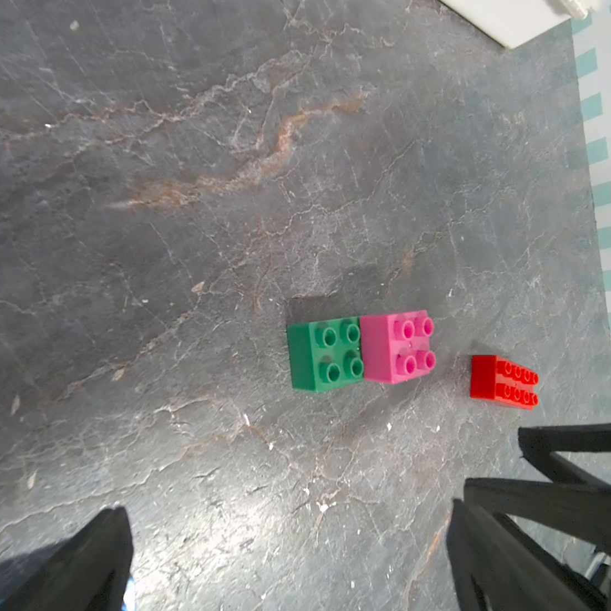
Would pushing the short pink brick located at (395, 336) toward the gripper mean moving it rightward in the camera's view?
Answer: No
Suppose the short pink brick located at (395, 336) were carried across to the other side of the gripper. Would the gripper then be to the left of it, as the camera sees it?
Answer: No
